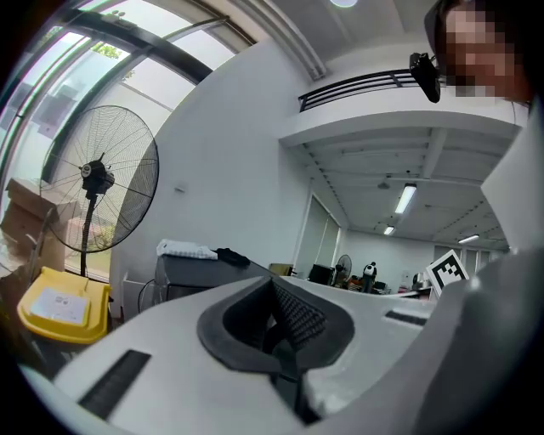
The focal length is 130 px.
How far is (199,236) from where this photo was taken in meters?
1.038

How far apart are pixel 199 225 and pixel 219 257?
479mm

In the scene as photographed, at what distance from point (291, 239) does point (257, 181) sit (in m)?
1.158

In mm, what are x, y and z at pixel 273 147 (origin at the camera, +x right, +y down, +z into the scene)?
(46, -892, 1583)

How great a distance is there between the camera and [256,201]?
1478 millimetres

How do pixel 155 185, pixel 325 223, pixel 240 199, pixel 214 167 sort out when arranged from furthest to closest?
pixel 325 223 > pixel 240 199 > pixel 214 167 > pixel 155 185

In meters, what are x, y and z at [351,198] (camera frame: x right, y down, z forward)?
(2.173, -0.439, 3.080)

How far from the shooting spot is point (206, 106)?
903 millimetres

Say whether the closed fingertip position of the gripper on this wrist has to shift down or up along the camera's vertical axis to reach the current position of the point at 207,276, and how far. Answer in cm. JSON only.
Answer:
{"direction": "down", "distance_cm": 17.4}

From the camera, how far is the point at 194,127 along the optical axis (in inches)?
34.64

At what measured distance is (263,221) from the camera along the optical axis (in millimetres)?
1585

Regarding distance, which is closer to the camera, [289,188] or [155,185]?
[155,185]

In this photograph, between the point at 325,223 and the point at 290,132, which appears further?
the point at 325,223

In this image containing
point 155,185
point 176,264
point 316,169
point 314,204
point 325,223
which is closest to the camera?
point 176,264

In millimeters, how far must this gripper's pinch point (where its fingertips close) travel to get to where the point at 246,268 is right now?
656

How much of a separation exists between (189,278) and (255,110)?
1757 millimetres

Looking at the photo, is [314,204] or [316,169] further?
[314,204]

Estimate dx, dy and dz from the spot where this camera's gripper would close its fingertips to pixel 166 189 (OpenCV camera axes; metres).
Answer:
(-0.790, -0.242, 0.701)

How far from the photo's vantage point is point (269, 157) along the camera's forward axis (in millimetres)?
1563

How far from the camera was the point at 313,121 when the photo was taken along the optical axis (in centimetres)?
130.5

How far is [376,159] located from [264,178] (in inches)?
69.61

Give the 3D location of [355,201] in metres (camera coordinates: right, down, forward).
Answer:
(2.377, -0.362, 3.172)

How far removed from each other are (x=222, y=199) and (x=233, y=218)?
0.230 meters

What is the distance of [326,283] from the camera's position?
231.4 cm

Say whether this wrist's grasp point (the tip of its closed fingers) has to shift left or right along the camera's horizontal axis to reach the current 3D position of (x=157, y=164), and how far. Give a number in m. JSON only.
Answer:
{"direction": "left", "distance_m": 0.606}

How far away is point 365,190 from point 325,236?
1915 mm

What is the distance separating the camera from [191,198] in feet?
3.165
